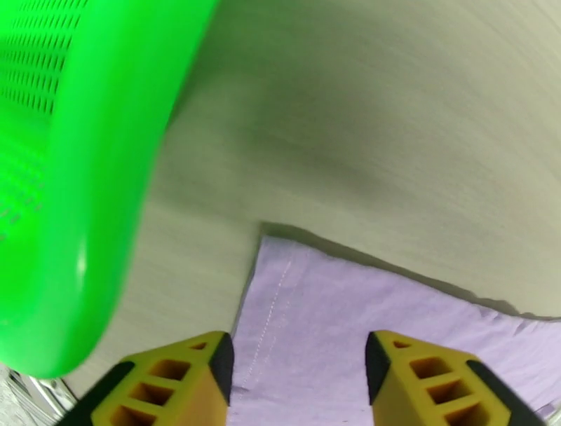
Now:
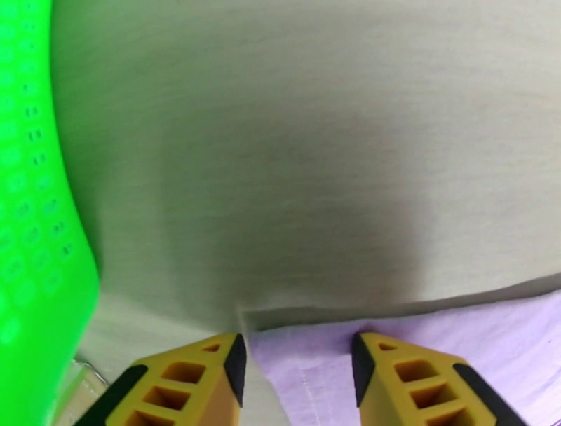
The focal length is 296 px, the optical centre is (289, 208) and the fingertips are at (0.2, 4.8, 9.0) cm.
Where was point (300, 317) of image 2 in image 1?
[301, 236]
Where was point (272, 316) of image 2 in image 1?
[280, 228]
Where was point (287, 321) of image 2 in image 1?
[291, 237]
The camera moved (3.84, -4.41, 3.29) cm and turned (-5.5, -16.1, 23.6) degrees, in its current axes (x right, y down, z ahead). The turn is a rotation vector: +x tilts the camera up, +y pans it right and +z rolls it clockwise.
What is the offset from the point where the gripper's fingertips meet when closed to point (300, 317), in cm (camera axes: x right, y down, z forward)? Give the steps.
Same point in image 1: (301, 236)
Lens distortion: small
Corrected for the turn = (301, 236) rotated by (5.5, 16.1, -23.6) degrees = (390, 184)
Shift in y = 184 - 317 = -133 px
Pixels from centre = 184 - 208 = -24 px
Depth = (focal length · move down - pixels from centre · move ahead) / shift = (296 · (-4.41) - (-24) · 3.29) / (-133) = (-1305.36 - (-78.96)) / (-133) = -1226.4 / (-133) = 9.2 cm
Right of the camera ≈ 0.4 cm
Down from the camera ≈ 3.6 cm
From the fingertips = (right, down, depth) - fingertips = (0.4, 3.6, 9.2) - (0.2, 4.8, 9.0) = (0.2, -1.2, 0.2) cm
Would the fingertips close on that exact spot? maybe
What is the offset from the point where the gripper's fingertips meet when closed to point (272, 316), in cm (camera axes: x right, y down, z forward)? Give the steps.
Same point in image 1: (280, 228)
Lens distortion: small
Corrected for the turn = (280, 228) rotated by (5.5, 16.1, -23.6) degrees = (366, 185)
Shift in y = 185 - 316 = -131 px
Pixels from centre = 185 - 208 = -23 px
Depth = (focal length · move down - pixels from centre · move ahead) / shift = (296 · (-4.41) - (-23) · 3.29) / (-131) = (-1305.36 - (-75.67)) / (-131) = -1229.69 / (-131) = 9.4 cm
Right of the camera ≈ -0.6 cm
Down from the camera ≈ 3.6 cm
From the fingertips = (right, down, depth) - fingertips = (-0.6, 3.6, 9.4) - (0.2, 4.8, 9.0) = (-0.8, -1.2, 0.4) cm
Would the fingertips close on that exact spot? maybe
